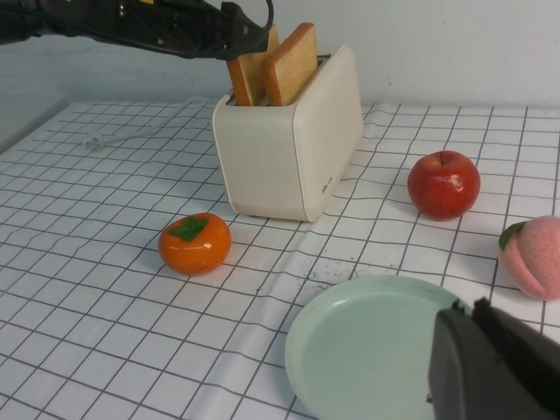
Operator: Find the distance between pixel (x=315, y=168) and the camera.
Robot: 62.7 centimetres
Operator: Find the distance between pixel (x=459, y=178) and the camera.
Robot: 60.3 centimetres
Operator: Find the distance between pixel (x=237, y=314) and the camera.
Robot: 57.9 centimetres
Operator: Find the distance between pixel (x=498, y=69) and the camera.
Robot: 81.3 centimetres
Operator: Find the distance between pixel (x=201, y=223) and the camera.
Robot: 63.0 centimetres
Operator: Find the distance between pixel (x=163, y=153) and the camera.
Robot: 92.4 centimetres
